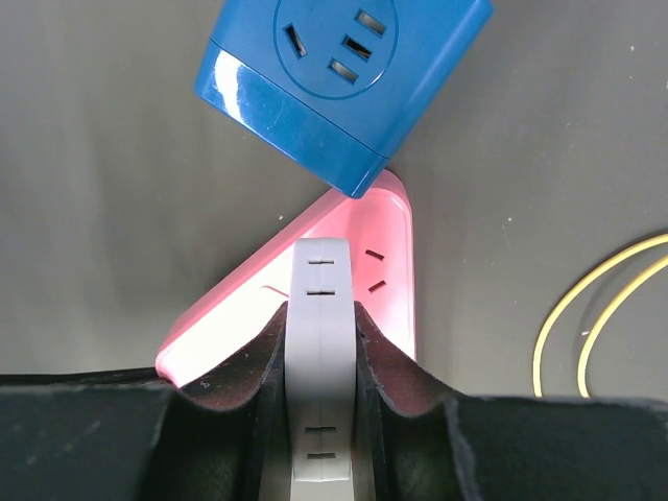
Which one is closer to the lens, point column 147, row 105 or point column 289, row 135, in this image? point column 289, row 135
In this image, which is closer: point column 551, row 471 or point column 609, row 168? point column 551, row 471
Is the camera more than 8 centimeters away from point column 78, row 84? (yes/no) yes
